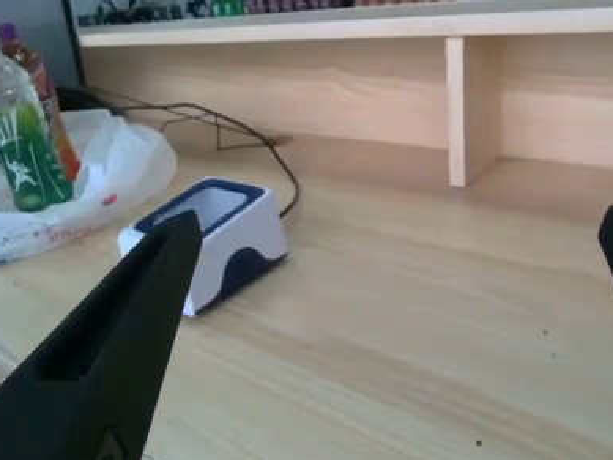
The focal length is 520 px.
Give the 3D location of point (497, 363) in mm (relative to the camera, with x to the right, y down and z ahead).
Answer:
(119, 83, 311)

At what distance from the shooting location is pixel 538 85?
0.518 m

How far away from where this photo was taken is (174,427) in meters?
0.325

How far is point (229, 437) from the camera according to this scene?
30.9cm

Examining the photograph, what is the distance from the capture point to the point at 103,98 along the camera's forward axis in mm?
1132

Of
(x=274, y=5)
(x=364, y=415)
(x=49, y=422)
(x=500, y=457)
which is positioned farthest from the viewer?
(x=274, y=5)

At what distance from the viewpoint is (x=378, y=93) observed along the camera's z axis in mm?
674

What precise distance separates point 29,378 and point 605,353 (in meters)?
0.317

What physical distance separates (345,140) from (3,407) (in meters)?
0.681

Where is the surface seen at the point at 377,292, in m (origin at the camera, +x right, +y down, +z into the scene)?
(0.056, 0.049, 0.401)

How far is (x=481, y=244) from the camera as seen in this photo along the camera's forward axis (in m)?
0.430

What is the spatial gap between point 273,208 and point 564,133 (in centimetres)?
31.8

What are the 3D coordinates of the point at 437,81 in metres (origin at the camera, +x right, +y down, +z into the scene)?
(0.155, -0.175, 0.606)

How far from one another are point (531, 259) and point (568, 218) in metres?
0.075

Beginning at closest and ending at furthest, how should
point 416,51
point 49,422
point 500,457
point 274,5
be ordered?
1. point 49,422
2. point 500,457
3. point 416,51
4. point 274,5

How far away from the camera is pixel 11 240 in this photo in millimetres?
553

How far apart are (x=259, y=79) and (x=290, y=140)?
11.3 centimetres

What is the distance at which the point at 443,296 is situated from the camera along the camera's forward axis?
0.380 metres

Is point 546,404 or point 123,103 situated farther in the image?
point 123,103

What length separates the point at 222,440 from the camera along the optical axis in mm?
308

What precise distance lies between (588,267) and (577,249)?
0.026 metres

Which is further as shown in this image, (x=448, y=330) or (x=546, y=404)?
(x=448, y=330)

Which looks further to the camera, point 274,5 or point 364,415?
point 274,5
